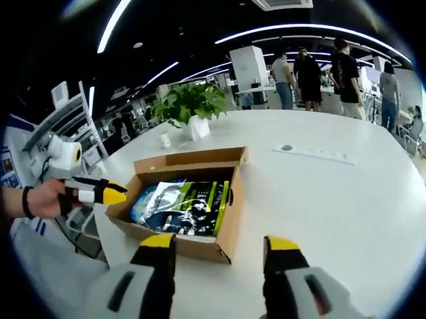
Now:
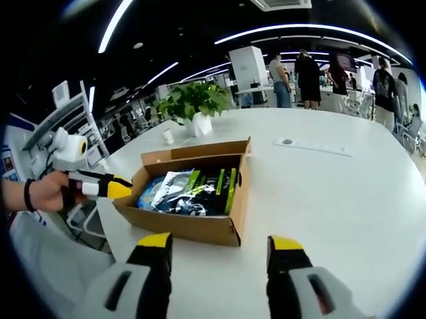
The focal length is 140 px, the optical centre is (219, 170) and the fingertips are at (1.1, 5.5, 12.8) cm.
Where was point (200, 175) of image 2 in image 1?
[191, 188]
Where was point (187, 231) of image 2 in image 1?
[178, 247]
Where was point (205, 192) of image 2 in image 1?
[195, 208]
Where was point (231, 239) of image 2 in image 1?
[221, 259]
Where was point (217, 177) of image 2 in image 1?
[209, 191]
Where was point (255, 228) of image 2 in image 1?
[249, 240]
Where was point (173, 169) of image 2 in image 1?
[165, 179]
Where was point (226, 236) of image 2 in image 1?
[216, 256]
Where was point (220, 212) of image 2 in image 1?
[209, 233]
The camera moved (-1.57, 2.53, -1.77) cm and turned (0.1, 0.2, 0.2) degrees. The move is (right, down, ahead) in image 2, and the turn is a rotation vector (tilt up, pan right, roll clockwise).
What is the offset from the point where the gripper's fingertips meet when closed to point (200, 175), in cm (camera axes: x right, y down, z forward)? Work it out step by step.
Same point in image 1: (191, 188)
Lens distortion: too large to triangulate
Depth ≈ 28.5 cm
Right of the camera = (x - centre x) · depth / focal length = (200 - 219) · 28.5 / 140 = -3.9 cm
Down from the camera = (y - centre y) · depth / focal length = (175 - 170) · 28.5 / 140 = 1.0 cm
Offset = (right, down, depth) - fingertips = (-3.9, 1.0, 28.5) - (1.1, 5.5, 12.8) = (-5.0, -4.5, 15.7) cm
Between the fingers? no
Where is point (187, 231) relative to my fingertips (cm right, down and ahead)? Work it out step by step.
Same point in image 1: (178, 247)
Lens distortion: too large to triangulate
Depth ≈ 21.5 cm
Right of the camera ≈ -5.3 cm
Down from the camera ≈ 10.2 cm
Offset = (right, down, depth) - fingertips = (-5.3, 10.2, 21.5) - (1.1, 5.5, 12.8) = (-6.4, 4.7, 8.7) cm
Between the fingers? no
